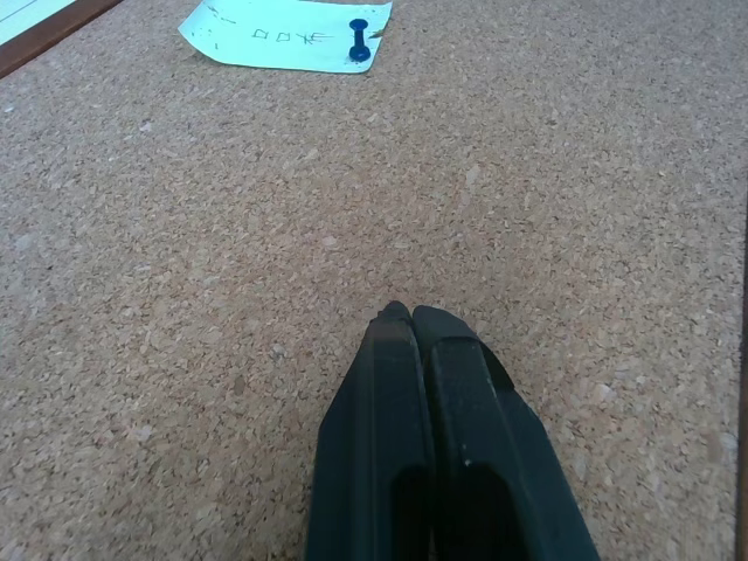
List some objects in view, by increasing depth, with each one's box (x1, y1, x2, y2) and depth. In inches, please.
- blue push pin: [349, 19, 370, 62]; 6.7 in
- light green paper note: [179, 0, 392, 74]; 7.2 in

